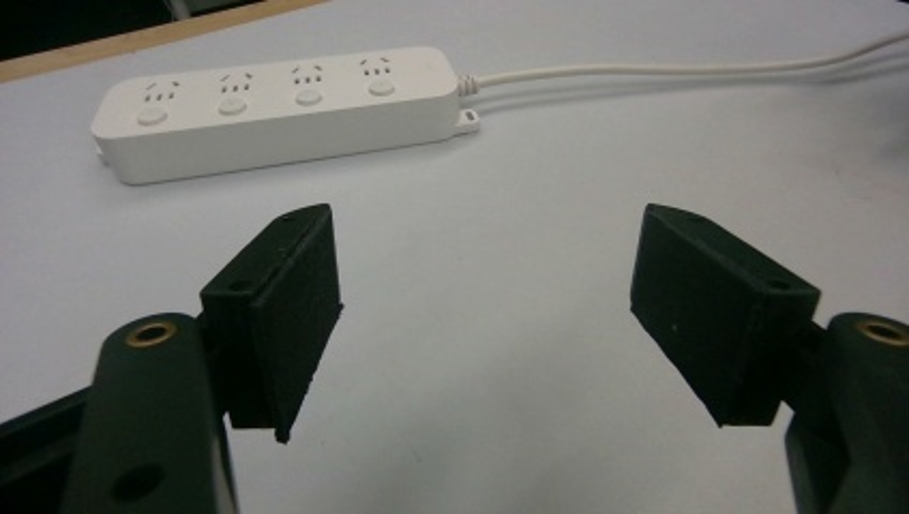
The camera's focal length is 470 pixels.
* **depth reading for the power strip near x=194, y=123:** 0.248 m
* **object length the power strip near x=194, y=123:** 0.195 m
